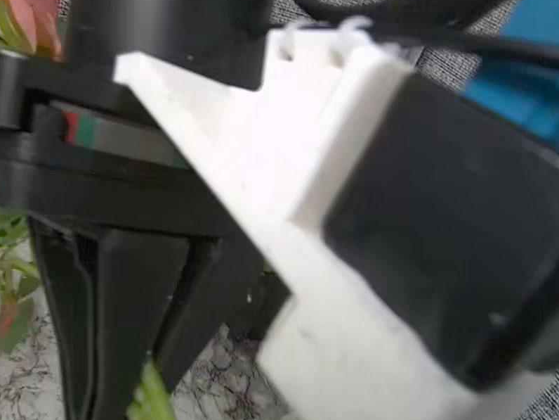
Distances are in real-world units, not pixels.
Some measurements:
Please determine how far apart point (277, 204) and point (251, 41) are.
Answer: roughly 0.068 m
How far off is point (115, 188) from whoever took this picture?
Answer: roughly 0.097 m
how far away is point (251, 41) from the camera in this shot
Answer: roughly 0.121 m
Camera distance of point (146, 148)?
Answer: roughly 0.101 m
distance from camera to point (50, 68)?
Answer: roughly 0.086 m
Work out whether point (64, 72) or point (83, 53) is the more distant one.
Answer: point (83, 53)
